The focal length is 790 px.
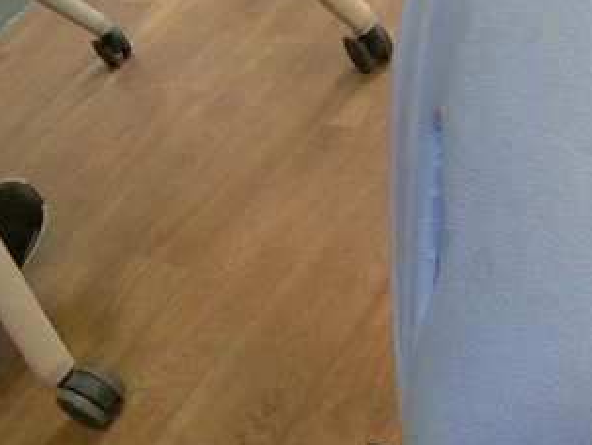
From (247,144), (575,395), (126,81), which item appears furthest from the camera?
(126,81)

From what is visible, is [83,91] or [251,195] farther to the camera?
[83,91]

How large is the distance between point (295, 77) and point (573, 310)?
1.06 metres

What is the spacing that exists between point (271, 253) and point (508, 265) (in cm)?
76.3

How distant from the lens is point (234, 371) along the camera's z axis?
0.72 meters

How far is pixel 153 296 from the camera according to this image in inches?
33.81

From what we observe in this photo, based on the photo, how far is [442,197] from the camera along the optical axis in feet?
0.26

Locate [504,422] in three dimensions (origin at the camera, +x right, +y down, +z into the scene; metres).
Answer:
(0.018, 0.017, 0.065)

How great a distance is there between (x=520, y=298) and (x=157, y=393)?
2.353ft

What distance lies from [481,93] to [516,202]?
0.51 inches

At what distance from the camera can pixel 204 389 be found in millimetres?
723

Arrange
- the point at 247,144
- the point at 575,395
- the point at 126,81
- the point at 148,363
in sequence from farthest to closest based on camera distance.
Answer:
the point at 126,81
the point at 247,144
the point at 148,363
the point at 575,395

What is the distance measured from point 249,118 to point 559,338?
1.02 m

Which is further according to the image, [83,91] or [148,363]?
[83,91]

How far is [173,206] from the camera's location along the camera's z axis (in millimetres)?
976

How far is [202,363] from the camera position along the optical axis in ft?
2.46

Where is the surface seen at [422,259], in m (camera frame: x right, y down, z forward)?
(0.013, 0.004, 0.079)

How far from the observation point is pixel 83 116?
1.28 metres

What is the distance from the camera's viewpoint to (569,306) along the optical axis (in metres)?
0.06

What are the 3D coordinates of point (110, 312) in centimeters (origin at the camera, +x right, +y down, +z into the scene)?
(-20.4, 10.1, 87.0)

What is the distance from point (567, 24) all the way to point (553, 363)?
32 mm

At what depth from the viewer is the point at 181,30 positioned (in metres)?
1.38

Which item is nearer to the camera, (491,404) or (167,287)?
(491,404)
